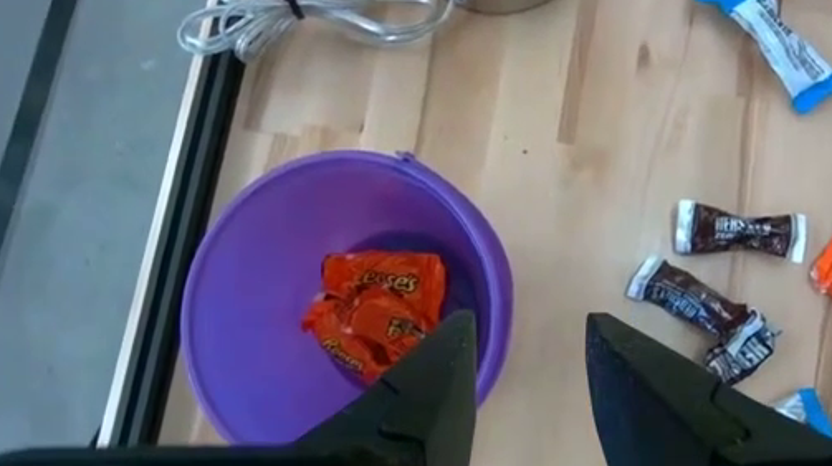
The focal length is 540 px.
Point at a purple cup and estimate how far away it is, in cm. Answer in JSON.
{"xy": [353, 200], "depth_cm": 29.3}
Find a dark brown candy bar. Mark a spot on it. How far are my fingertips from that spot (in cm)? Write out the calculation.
Where the fingertips would meet: pixel (534, 334), depth ≈ 11.0 cm
Dark brown candy bar: pixel (713, 230), depth ≈ 32.1 cm
Ahead = object depth − fingertip depth = 32.1 − 11.0 = 21.1 cm
Right of the fingertips ≈ 12.7 cm
Down from the fingertips ≈ -2.6 cm
Total distance = √(ahead² + right² + down²) = √(21.1² + 12.7² + (-2.6)²) = 24.8 cm
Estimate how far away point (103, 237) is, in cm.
128.8
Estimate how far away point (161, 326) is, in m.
0.345
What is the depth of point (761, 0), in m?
0.331
